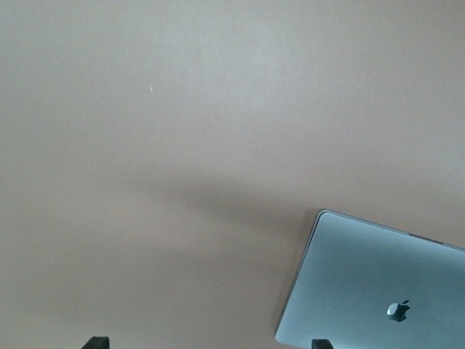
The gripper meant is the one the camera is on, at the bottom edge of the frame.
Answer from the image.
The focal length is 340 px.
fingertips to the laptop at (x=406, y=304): 16.5 inches
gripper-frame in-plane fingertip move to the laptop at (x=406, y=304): 10.2 inches right; 3.7 inches down
